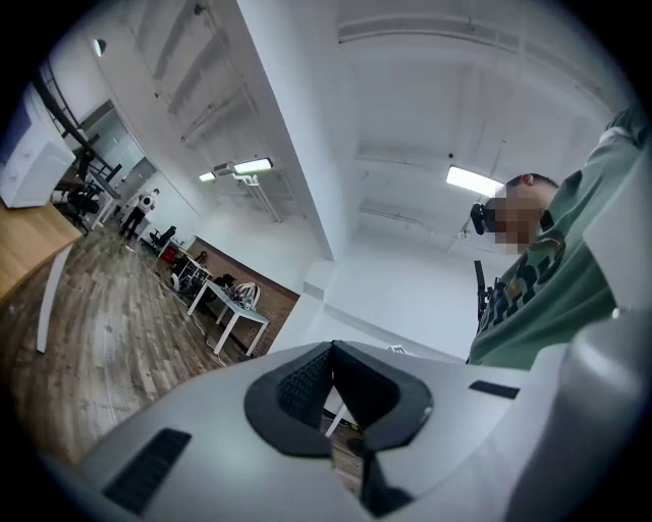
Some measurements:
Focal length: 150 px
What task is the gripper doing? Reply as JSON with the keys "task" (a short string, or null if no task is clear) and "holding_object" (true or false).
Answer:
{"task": null, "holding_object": false}
What distance is the spot at (216, 144) from the camera at in m? Format: JSON
Answer:
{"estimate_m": 2.94}
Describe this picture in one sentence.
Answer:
A tilted fisheye view past a gripper with black jaws shows a person in a green top close by on the right, and a white-walled room with a wood-look floor, tables, ceiling lights and another person in the background.
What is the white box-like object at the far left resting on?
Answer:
a wooden tabletop
